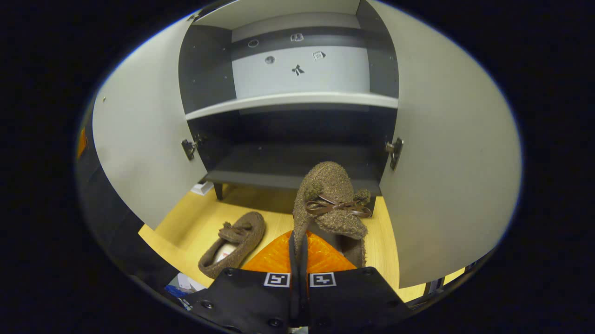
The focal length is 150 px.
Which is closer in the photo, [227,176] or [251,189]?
[227,176]

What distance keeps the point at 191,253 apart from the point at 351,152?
55.4 centimetres

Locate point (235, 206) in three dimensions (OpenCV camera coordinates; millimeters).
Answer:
(-188, 122, 408)

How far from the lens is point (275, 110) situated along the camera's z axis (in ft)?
1.60

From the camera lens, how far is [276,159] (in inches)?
15.97

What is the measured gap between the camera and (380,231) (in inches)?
11.58

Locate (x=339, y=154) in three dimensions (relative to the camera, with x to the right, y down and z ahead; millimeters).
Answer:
(118, -53, 410)

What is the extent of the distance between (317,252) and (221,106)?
0.30 m

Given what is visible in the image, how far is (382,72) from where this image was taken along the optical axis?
0.23m

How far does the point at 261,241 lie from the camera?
0.30 meters

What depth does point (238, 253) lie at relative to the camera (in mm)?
232

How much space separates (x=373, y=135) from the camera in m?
0.36

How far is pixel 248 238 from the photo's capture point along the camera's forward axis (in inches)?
10.40

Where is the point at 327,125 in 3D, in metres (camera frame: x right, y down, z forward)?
(0.100, -0.176, 0.487)

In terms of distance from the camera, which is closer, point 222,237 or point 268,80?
point 222,237

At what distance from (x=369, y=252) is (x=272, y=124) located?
21.70 inches

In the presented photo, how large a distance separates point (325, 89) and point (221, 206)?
21.15 inches

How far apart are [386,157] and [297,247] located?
24.2cm

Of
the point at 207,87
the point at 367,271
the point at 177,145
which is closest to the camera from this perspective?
the point at 367,271

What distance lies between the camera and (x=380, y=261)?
0.22m

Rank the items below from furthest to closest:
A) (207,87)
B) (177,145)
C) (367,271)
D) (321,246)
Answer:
(207,87) > (177,145) > (321,246) > (367,271)

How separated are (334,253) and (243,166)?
35.4 centimetres
